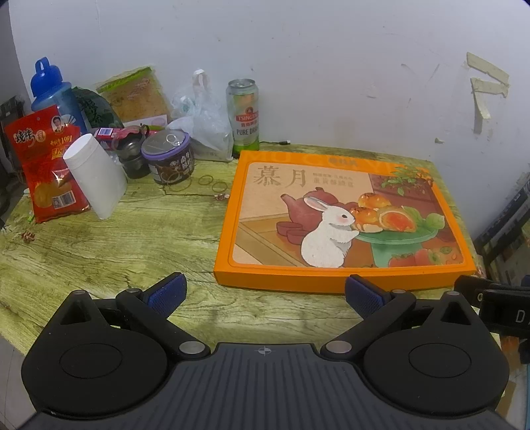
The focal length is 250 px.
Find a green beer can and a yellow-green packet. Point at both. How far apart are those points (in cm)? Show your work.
Green beer can: at (242, 117), depth: about 47.4 cm
Yellow-green packet: at (136, 94), depth: about 48.9 cm
Offset across the image: about 28.5 cm
Depth offset = 48.9 - 47.4 = 1.5 cm
Distance = sqrt(offset across the image^2 + depth offset^2) = sqrt(28.5^2 + 1.5^2) = 28.5 cm
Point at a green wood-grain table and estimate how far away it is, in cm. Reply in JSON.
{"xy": [109, 241], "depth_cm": 39.5}
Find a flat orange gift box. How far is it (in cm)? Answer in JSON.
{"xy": [338, 215], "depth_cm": 36.1}
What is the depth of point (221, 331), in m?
0.303
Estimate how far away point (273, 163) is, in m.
0.434
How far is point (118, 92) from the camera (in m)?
0.474
